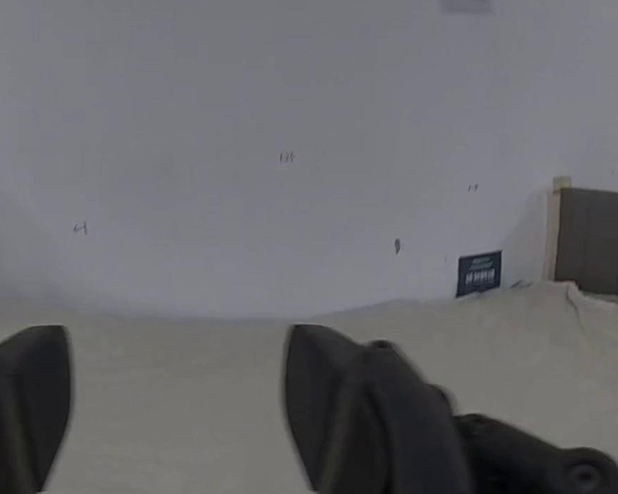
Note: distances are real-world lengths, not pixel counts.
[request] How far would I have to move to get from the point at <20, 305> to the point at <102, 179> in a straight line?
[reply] Looks like 49.8 centimetres.
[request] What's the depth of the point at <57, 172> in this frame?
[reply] I'd estimate 103.5 centimetres.
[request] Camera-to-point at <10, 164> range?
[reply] I'd say 100.2 centimetres.
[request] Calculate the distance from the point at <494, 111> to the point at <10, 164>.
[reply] About 161.0 centimetres.
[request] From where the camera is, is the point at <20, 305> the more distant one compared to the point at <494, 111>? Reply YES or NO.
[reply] NO
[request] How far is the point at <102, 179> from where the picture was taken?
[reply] That's 106.4 centimetres.
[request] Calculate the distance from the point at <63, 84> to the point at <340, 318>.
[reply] Approximately 110.2 centimetres.
